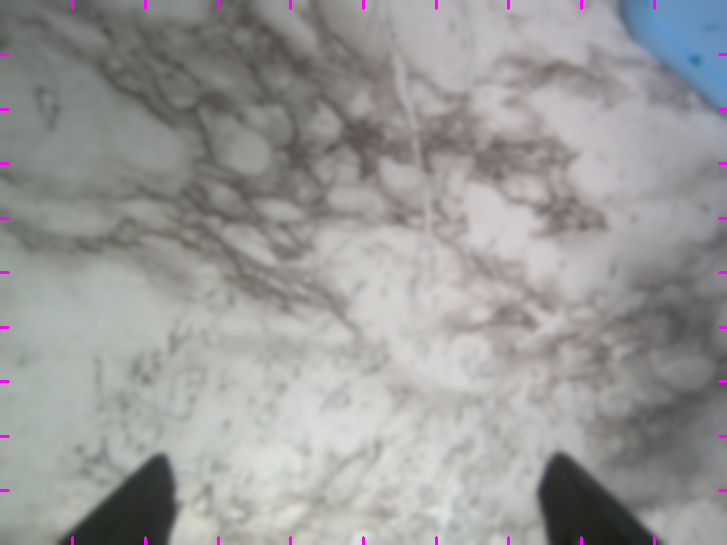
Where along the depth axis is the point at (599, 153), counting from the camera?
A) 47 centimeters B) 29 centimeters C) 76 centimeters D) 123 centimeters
B) 29 centimeters

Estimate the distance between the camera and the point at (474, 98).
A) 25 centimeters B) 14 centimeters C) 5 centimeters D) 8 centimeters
A) 25 centimeters

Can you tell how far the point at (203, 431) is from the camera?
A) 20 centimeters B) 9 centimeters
A) 20 centimeters

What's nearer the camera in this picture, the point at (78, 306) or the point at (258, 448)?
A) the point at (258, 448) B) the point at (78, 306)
B) the point at (78, 306)

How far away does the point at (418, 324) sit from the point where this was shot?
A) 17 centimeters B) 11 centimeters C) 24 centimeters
C) 24 centimeters

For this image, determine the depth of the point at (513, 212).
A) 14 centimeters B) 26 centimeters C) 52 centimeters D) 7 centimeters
B) 26 centimeters

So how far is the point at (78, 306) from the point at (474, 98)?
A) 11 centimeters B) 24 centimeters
B) 24 centimeters

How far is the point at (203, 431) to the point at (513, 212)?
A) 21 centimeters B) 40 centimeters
A) 21 centimeters

